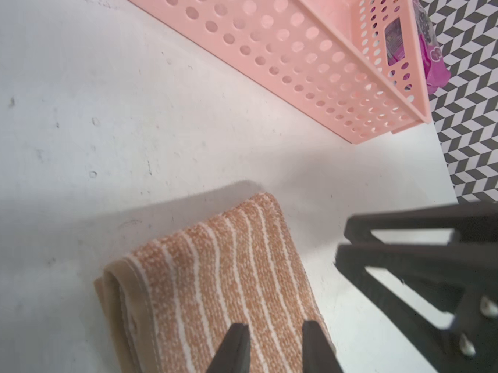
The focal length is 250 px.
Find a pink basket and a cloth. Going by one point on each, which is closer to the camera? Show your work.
Pink basket: at (267, 40), depth ≈ 19.3 cm
Cloth: at (216, 281), depth ≈ 15.3 cm
Comparison: 15.3 < 19.3
Closer: cloth
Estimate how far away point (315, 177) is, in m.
0.258
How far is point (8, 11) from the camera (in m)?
0.135
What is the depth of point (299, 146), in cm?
25.5
